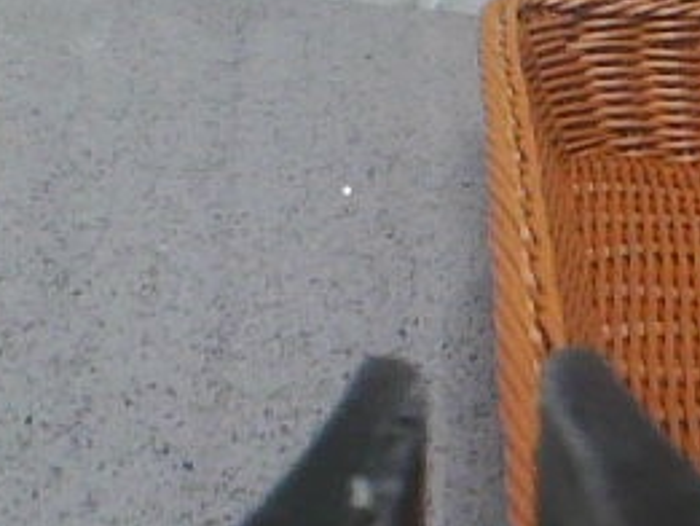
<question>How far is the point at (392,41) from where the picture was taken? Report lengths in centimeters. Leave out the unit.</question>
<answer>61.0</answer>
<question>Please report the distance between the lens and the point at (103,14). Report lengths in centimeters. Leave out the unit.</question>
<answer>61.7</answer>
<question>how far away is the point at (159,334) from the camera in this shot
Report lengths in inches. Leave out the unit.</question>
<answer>15.8</answer>
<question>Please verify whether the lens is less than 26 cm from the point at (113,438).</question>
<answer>no</answer>
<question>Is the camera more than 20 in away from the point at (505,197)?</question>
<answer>no</answer>
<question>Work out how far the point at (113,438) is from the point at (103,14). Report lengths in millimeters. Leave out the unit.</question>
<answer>308</answer>
